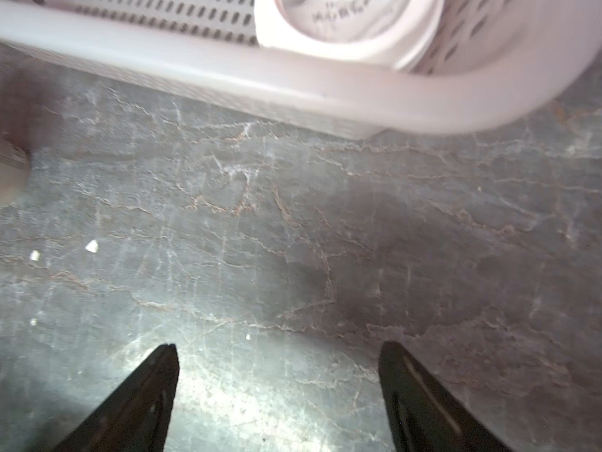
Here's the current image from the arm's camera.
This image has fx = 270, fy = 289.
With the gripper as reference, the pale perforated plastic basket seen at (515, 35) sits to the right.
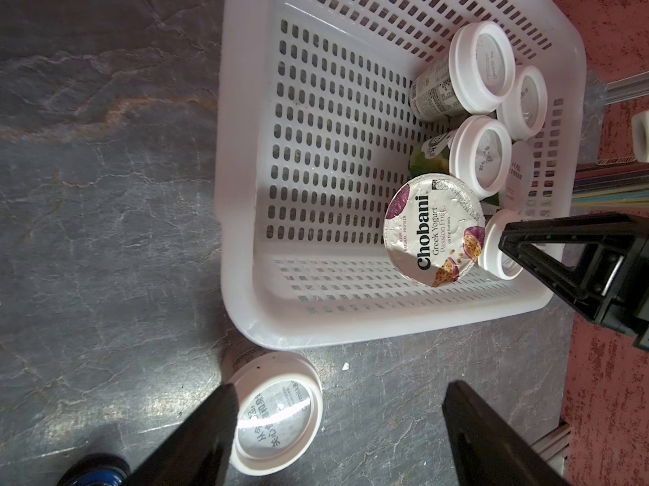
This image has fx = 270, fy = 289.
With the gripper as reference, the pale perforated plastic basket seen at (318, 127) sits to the left.
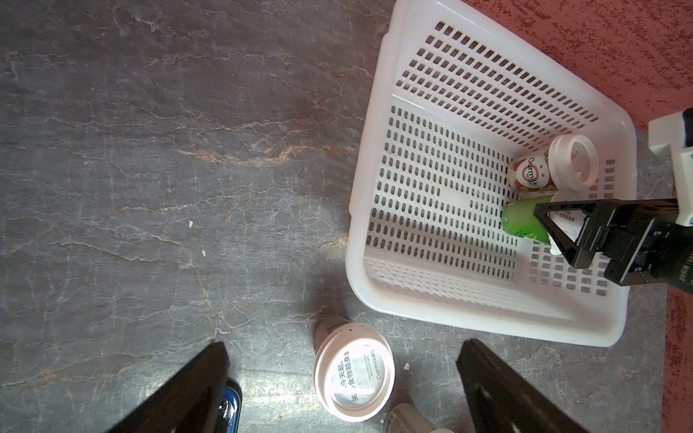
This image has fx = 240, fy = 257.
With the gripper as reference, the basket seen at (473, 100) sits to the right.
